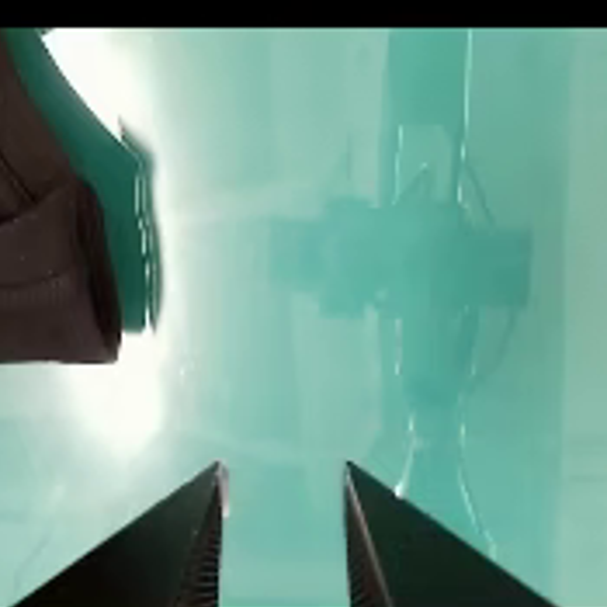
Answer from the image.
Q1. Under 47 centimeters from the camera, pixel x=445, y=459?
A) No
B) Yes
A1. B

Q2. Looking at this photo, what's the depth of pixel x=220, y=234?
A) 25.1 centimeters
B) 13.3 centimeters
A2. A

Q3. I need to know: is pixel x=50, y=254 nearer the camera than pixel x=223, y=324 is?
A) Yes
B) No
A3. A

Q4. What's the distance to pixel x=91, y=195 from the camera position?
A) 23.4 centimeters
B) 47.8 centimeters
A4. A

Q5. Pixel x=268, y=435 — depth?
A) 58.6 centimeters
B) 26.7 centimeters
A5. B

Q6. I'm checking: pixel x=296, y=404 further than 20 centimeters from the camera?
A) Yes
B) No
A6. A

